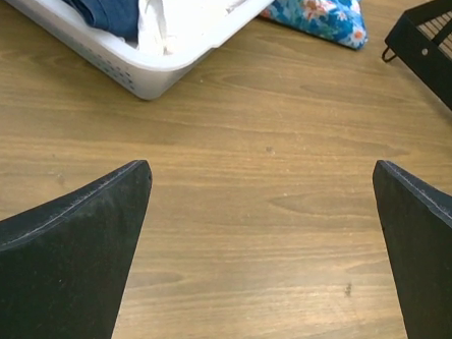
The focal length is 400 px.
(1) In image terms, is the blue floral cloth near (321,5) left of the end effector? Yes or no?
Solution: no
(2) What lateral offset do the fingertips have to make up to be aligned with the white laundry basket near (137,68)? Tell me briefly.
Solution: 0.099m left or so.
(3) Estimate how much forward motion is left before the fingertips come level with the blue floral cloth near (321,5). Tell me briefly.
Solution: The blue floral cloth near (321,5) is 0.351m ahead.
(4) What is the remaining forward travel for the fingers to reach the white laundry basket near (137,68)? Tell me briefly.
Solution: Looks like 0.141m.
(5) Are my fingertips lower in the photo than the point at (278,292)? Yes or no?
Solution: No.
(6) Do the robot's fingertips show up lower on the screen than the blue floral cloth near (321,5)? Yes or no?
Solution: Yes.
